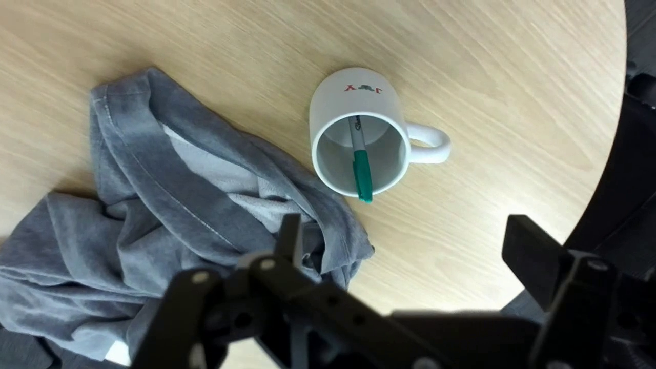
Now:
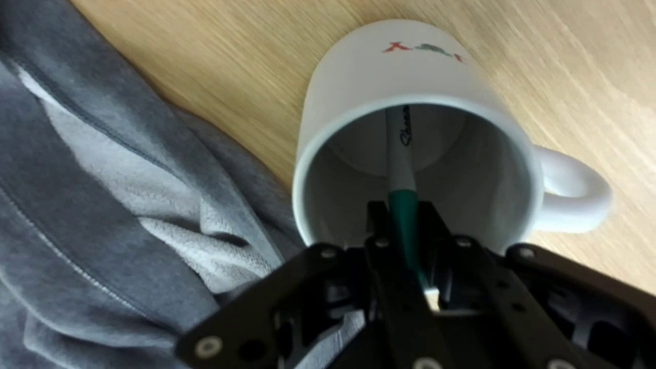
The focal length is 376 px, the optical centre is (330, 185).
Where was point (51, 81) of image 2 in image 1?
[180, 129]
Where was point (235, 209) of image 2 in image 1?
[279, 179]
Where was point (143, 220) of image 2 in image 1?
[229, 195]
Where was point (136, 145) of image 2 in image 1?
[223, 154]
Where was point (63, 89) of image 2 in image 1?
[186, 132]
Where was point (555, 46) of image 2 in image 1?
[427, 72]
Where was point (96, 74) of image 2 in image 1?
[202, 122]
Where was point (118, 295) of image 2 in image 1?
[223, 236]
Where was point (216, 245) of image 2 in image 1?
[270, 203]
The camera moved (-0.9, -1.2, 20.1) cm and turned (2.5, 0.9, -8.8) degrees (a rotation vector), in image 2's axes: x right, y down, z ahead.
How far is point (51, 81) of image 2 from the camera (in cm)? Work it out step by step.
Same point in image 1: (180, 129)
Lens distortion: small
With the camera's turn undone = (180, 129) rotated by (-2.5, -0.9, 8.8) degrees = (183, 123)
Shift in x = 183 − 51 = 132 px
Pixels from centre = 183 − 330 = -147 px
Depth = (focal length × move right − pixels from centre × move ahead) / shift = (376 × (-0.9) − (-147) × 20.1) / 132 = (-338.4 − (-2954.7)) / 132 = 2616.3 / 132 = 19.8 cm
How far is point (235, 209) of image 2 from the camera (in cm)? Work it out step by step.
Same point in image 1: (279, 179)
Lens distortion: small
With the camera's turn undone = (279, 179) rotated by (-2.5, -0.9, 8.8) degrees = (273, 187)
Shift in x = 273 − 235 = 38 px
Pixels from centre = 273 − 330 = -57 px
Depth = (focal length × move right − pixels from centre × move ahead) / shift = (376 × (-0.9) − (-57) × 20.1) / 38 = (-338.4 − (-1145.7)) / 38 = 807.3 / 38 = 21.2 cm
